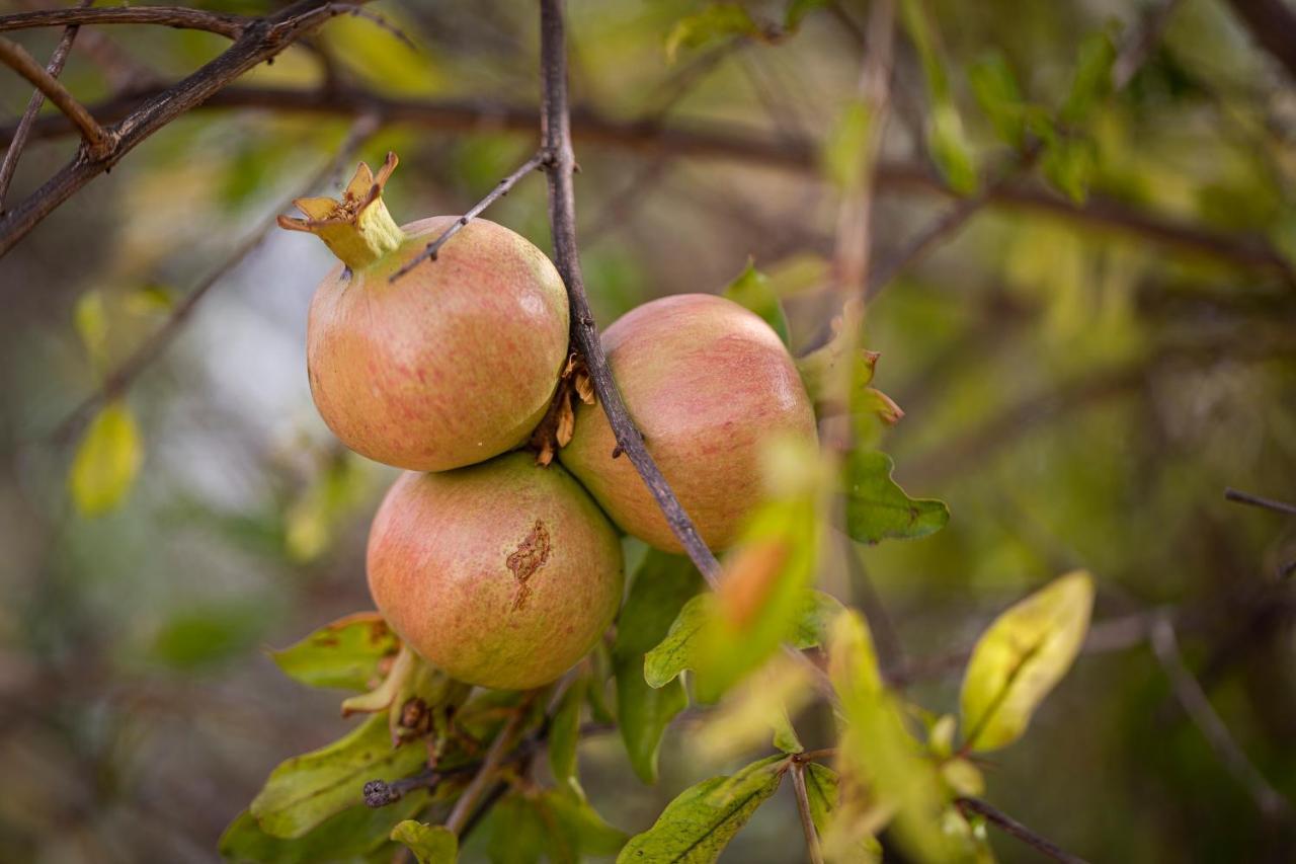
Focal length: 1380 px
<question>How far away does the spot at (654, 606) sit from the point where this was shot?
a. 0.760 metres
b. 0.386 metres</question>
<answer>b</answer>
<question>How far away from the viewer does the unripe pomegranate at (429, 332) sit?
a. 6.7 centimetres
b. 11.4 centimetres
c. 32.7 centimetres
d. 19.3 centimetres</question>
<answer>c</answer>
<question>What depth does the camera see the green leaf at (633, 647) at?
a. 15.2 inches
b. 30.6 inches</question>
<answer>a</answer>
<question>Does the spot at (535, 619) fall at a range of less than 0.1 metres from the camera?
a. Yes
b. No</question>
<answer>b</answer>
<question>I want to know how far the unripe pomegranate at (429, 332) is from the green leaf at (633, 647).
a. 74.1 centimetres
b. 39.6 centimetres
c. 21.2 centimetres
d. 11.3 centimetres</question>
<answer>d</answer>
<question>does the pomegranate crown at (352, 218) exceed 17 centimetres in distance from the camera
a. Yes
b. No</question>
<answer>a</answer>
